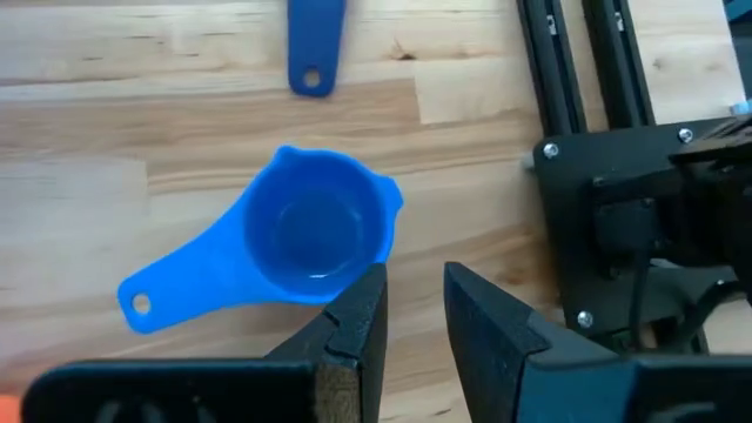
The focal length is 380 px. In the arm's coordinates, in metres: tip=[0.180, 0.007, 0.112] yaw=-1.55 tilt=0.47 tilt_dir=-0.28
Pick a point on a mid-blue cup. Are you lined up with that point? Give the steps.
Mid-blue cup: at (299, 240)
Going straight down, the gripper lands at: (367, 261)
Error right in the picture ≈ -0.040 m
Error up in the picture ≈ 0.012 m
Picture right, in the arm's axes = (cos(yaw), sin(yaw)) = (cos(-1.55), sin(-1.55)) = (0.021, -1.000)
Picture up, in the arm's axes = (-sin(yaw), cos(yaw)) = (1.000, 0.021)
Move = error right × picture right + error up × picture up = -0.040 × (0.021, -1.000) + 0.012 × (1.000, 0.021) = (0.011, 0.040) m
Target = tip + move = (0.180, 0.007) + (0.011, 0.040) = (0.191, 0.047) m
Distance to move = √(0.011² + 0.040²) = 0.041 m
Lined up (within 0.02 m)? 0.041 ≥ 0.02, so no
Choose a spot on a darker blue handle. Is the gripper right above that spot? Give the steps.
Darker blue handle: at (314, 44)
Going straight down, the gripper lands at: (367, 261)
Error right in the picture ≈ -0.036 m
Error up in the picture ≈ 0.134 m
Picture right, in the arm's axes = (cos(yaw), sin(yaw)) = (cos(-1.55), sin(-1.55)) = (0.021, -1.000)
Picture up, in the arm's axes = (-sin(yaw), cos(yaw)) = (1.000, 0.021)
Move = error right × picture right + error up × picture up = -0.036 × (0.021, -1.000) + 0.134 × (1.000, 0.021) = (0.133, 0.039) m
Target = tip + move = (0.180, 0.007) + (0.133, 0.039) = (0.313, 0.046) m
Distance to move = √(0.133² + 0.039²) = 0.139 m
Lined up (within 0.02 m)? 0.139 ≥ 0.02, so no
